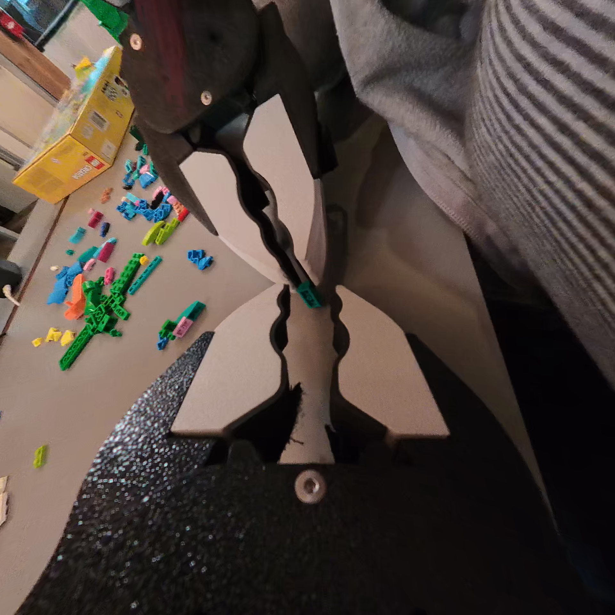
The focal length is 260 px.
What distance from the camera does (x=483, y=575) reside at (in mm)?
40

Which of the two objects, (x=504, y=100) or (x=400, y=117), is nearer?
(x=504, y=100)

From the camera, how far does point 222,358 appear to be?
0.272ft

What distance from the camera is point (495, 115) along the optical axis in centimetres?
8.0

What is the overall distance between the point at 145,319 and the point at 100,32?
4821 mm

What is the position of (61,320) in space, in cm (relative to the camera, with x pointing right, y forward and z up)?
(-30.4, 31.8, -1.6)

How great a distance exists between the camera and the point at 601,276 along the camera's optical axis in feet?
0.191

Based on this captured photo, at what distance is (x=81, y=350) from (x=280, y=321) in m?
0.285

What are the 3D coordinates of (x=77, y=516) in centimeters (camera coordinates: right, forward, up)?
(-4.3, 4.9, -3.9)

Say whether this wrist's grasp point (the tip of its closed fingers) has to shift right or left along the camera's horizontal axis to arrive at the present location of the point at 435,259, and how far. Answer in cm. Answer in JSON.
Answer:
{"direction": "right", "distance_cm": 7.0}

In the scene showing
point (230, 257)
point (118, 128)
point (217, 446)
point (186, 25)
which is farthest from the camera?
point (118, 128)

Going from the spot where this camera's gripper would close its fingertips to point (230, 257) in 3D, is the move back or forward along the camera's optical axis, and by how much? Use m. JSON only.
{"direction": "forward", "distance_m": 0.076}

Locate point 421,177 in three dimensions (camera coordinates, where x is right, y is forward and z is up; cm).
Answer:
(6.5, 14.7, 7.4)

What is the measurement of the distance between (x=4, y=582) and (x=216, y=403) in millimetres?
308

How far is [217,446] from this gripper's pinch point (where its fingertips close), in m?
0.095

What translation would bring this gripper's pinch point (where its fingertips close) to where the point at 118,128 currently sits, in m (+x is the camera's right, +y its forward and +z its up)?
(-0.339, 0.320, 0.311)

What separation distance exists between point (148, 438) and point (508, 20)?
140 millimetres

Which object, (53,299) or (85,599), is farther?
(53,299)

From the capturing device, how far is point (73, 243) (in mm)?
385

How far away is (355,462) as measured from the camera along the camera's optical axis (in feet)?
0.407

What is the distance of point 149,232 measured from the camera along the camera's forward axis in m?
0.280

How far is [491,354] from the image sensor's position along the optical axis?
11.6 cm

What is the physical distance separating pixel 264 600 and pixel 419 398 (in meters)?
0.053

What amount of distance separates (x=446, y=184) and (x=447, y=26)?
77mm

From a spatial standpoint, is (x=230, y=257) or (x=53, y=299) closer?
(x=230, y=257)

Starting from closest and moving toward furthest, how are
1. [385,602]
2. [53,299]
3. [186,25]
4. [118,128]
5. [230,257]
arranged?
[385,602]
[186,25]
[230,257]
[53,299]
[118,128]

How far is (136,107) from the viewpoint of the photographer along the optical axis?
0.133 m
